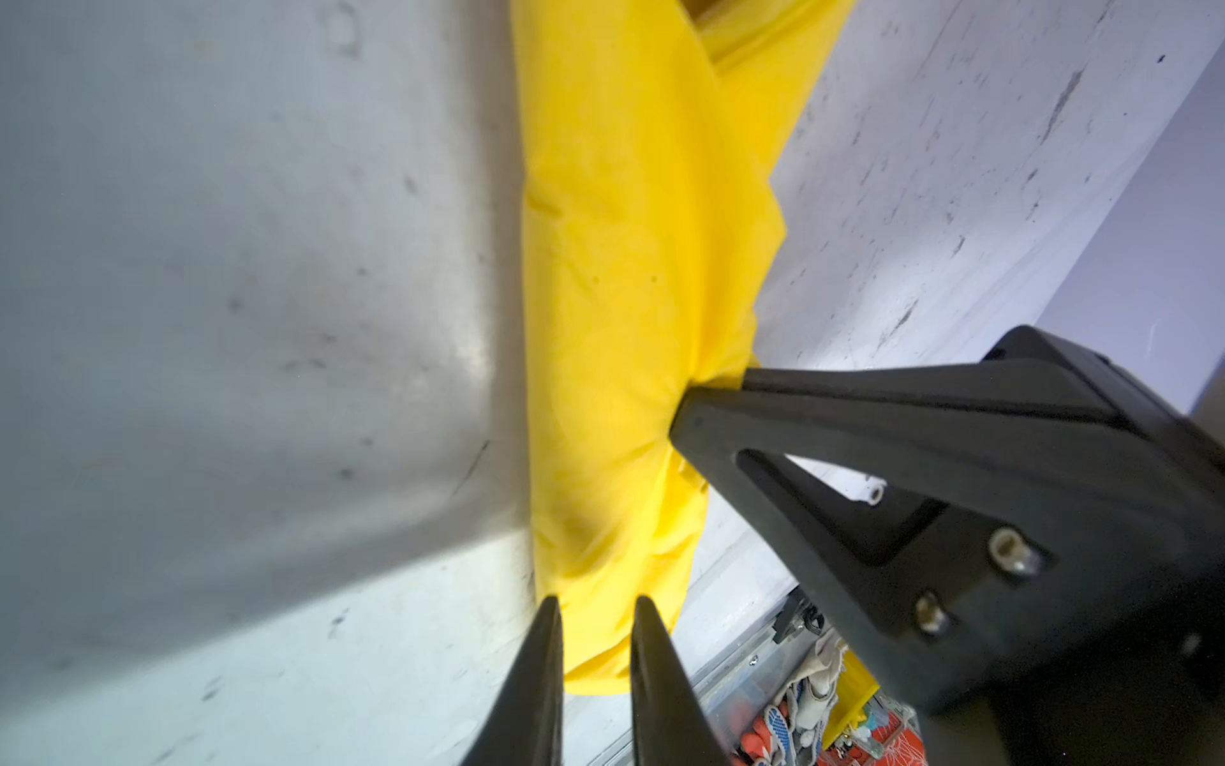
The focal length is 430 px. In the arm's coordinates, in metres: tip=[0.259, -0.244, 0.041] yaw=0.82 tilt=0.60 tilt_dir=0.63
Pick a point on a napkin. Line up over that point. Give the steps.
Napkin: pixel (630, 265)
Spot straight below the gripper: (570, 584)
Error right in the image ≈ 0.013 m
Error up in the image ≈ 0.071 m
Image right, in the arm's axes = (cos(yaw), sin(yaw)) = (cos(0.82), sin(0.82)) = (0.682, 0.731)
Image up, in the arm's axes = (-sin(yaw), cos(yaw)) = (-0.731, 0.682)
Move = error right × image right + error up × image up = 0.013 × (0.682, 0.731) + 0.071 × (-0.731, 0.682) = (-0.043, 0.058) m
Target = tip + move = (0.259, -0.244) + (-0.043, 0.058) = (0.216, -0.186) m
Length of the move = √((-0.043)² + 0.058²) = 0.072 m
Lined up before moving (within 0.02 m)? 0.072 ≥ 0.02, so no
